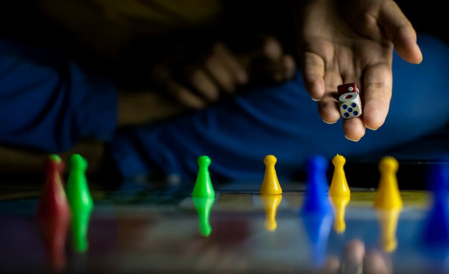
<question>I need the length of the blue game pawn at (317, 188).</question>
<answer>Approx. 1.0 inches</answer>
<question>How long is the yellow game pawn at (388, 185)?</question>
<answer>Approx. 0.9 inches</answer>
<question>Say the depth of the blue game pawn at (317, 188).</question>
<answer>Approx. 10.9 inches</answer>
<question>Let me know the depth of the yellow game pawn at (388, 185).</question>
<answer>Approx. 10.9 inches</answer>
